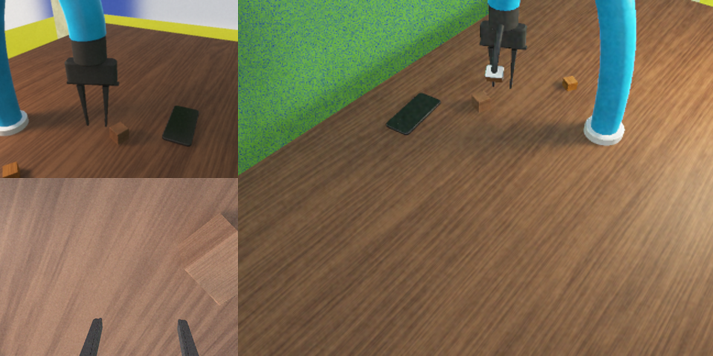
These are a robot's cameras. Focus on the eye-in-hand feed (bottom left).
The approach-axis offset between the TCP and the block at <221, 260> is 0.02 meters.
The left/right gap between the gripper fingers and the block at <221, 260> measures 0.04 meters to the right.
